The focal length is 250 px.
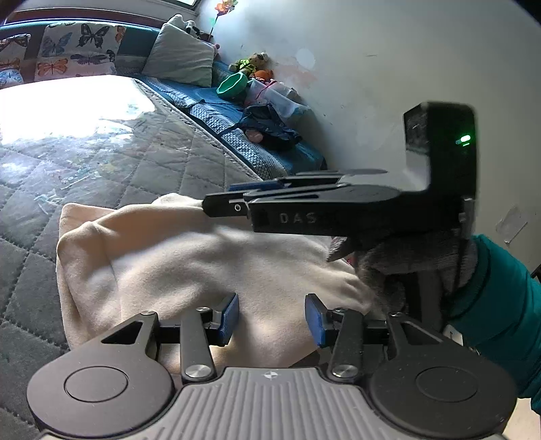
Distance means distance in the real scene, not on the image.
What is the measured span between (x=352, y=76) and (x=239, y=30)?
120.3 cm

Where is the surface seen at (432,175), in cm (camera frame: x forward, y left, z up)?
(12.2, -9.5, 3.7)

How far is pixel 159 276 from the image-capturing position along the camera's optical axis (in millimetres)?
137

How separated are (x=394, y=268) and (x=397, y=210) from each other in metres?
0.043

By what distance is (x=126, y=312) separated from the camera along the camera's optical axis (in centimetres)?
11.5

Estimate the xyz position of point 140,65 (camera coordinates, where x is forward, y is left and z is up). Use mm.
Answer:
(1359, 970, 1288)

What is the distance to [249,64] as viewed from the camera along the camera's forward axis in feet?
5.733

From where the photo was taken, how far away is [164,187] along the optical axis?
245 mm

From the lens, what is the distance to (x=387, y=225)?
0.452 ft

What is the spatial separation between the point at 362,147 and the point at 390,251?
5.663ft

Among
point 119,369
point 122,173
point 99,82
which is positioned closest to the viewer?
point 119,369

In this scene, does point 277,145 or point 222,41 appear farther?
point 222,41

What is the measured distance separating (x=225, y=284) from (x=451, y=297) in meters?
0.171

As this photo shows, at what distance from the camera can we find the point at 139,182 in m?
0.230

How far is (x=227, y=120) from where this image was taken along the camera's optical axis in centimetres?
134.9

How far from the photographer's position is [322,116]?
5.625 ft

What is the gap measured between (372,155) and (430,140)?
5.642 ft

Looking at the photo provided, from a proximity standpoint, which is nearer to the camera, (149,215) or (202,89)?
(149,215)

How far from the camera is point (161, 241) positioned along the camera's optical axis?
0.157 meters

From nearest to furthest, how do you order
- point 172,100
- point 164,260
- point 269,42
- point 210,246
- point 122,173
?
point 164,260, point 210,246, point 122,173, point 172,100, point 269,42

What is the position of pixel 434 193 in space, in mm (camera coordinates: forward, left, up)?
(126, -98, 26)

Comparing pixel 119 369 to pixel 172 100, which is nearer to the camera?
pixel 119 369

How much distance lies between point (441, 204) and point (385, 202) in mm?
39
